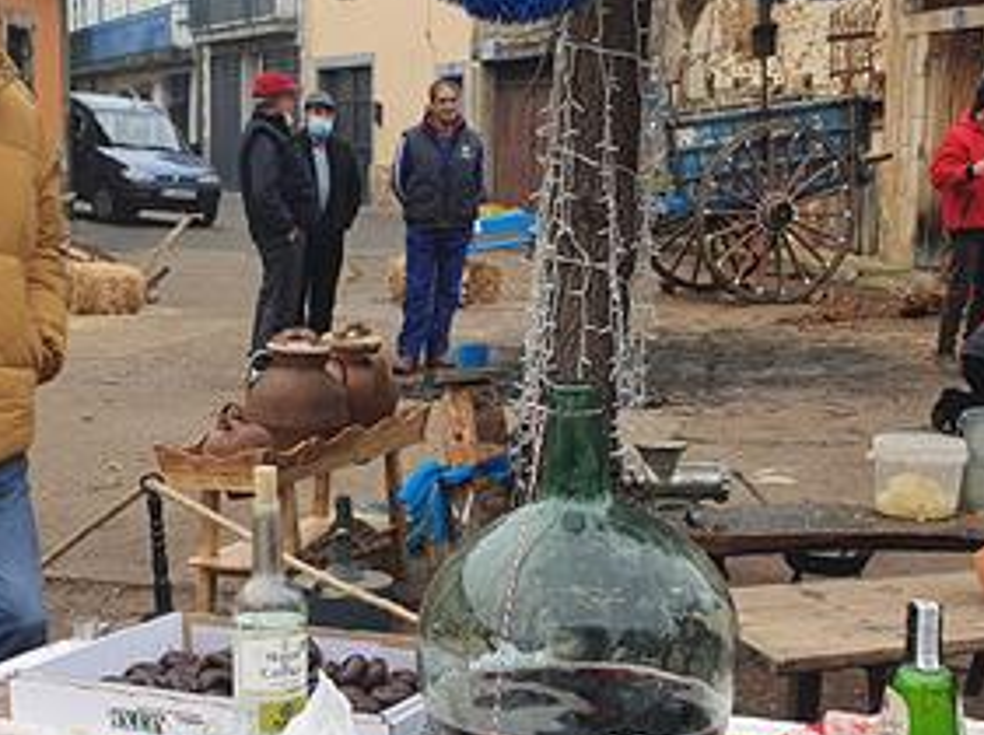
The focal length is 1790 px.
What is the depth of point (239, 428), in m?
5.154
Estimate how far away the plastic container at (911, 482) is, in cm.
496.1
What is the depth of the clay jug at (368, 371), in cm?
557.0
